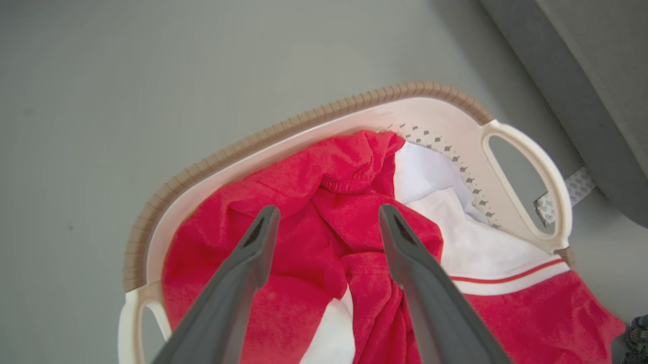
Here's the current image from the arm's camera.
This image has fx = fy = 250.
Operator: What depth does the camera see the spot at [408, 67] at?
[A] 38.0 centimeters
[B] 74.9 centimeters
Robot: [A]
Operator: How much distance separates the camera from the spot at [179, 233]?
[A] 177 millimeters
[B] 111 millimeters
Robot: [A]
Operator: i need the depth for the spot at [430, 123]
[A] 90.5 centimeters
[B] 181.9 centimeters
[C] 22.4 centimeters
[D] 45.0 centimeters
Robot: [C]
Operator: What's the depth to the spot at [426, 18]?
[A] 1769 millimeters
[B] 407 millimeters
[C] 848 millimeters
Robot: [B]
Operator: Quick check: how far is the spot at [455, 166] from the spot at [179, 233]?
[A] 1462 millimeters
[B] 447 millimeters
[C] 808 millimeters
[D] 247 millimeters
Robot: [D]
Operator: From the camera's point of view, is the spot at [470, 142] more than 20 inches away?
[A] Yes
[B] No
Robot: [B]
